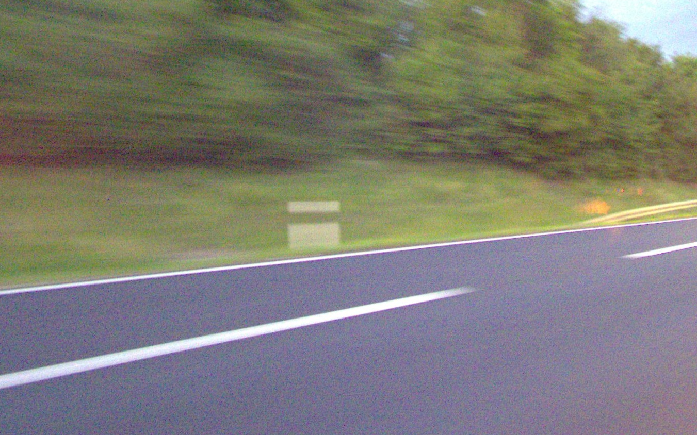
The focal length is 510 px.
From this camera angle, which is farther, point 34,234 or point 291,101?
point 291,101

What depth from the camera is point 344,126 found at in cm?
1900

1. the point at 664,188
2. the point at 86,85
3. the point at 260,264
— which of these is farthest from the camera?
the point at 664,188

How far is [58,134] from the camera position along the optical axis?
12.5m

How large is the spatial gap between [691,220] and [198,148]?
725 inches

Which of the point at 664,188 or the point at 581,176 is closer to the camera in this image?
the point at 581,176

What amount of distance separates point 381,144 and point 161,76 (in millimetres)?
8340

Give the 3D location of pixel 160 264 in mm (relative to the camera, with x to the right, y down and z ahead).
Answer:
(-3352, 786, 9548)

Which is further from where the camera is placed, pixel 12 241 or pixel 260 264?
pixel 12 241

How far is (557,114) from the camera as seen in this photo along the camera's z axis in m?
22.8

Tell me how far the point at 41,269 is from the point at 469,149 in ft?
54.5

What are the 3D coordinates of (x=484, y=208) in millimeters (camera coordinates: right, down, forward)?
(5093, -318, 18884)

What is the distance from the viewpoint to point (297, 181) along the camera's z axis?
16.2m

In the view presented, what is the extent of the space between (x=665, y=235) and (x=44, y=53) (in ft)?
54.3

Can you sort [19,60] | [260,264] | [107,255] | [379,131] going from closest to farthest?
[260,264] < [107,255] < [19,60] < [379,131]

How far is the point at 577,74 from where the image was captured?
23945 mm

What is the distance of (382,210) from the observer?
16286mm

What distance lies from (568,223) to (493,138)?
261 inches

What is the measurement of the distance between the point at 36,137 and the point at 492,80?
53.9ft

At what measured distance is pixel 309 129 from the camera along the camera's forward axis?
17890 millimetres

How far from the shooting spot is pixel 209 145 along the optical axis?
14537mm

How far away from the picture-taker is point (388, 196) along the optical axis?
17.2 meters

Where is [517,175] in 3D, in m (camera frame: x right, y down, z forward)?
(7.88, -1.87, 23.27)
